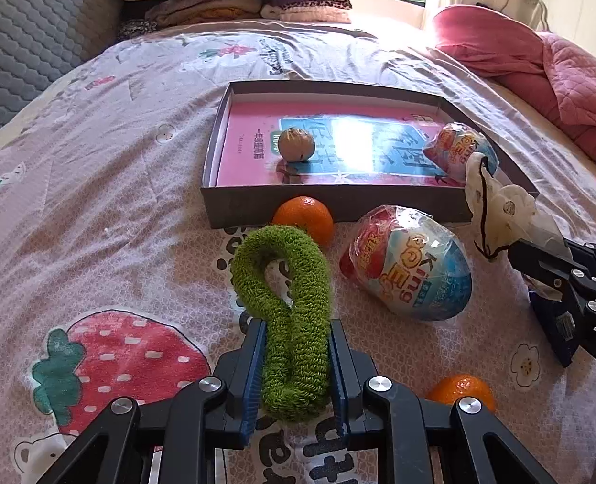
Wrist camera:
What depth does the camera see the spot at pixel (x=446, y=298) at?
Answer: 12.9 cm
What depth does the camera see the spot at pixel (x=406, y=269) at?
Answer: 13.2 cm
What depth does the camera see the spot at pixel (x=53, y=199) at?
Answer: 21.0 cm
